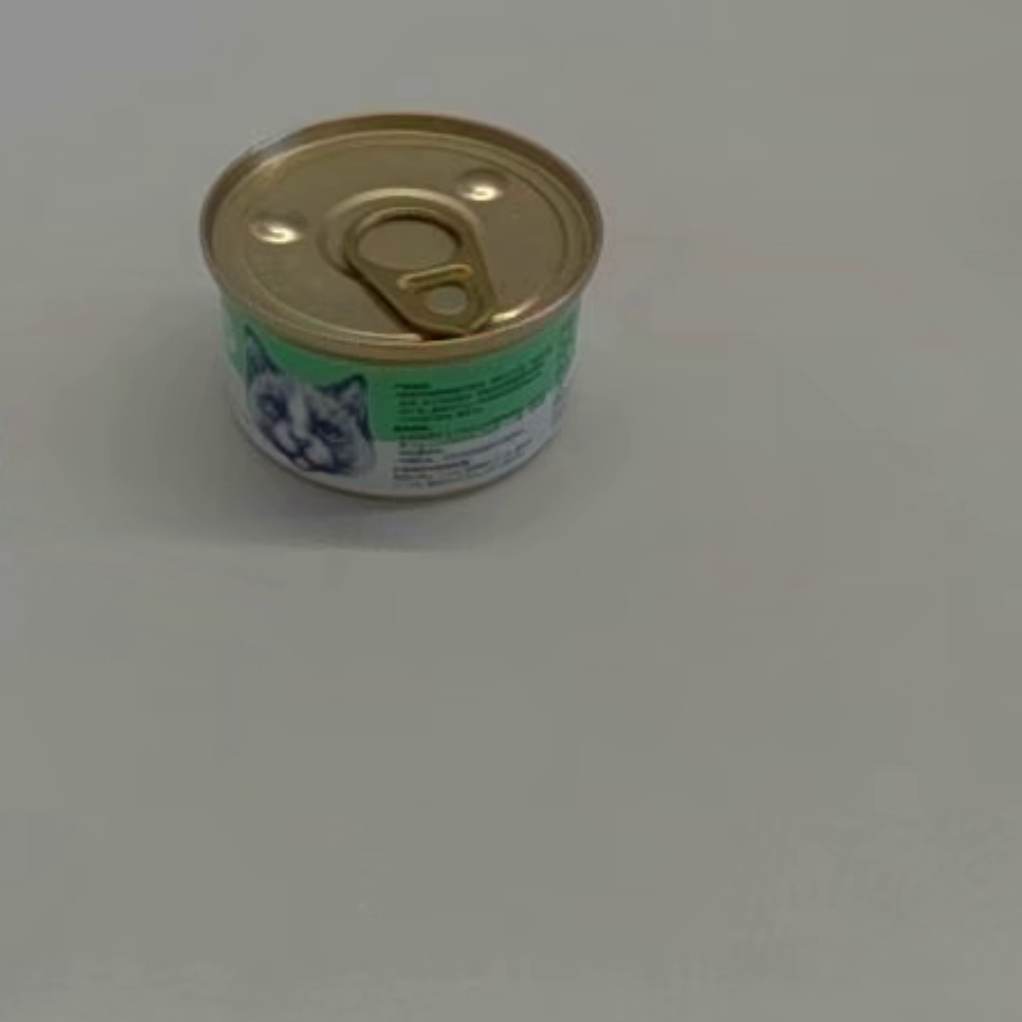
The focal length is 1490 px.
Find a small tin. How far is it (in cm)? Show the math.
Position in the image: (397, 226)
Endpoints: (224, 306), (576, 306)
Span in pixels = 576 − 224 = 352 px
Real span ≈ 5.4 cm
Distance = focal length × real span ÷ span in pixels = 1490 × 5.4 ÷ 352 = 22.9 cm
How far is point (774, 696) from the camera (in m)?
0.217
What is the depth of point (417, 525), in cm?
24.2
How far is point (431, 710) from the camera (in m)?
0.215
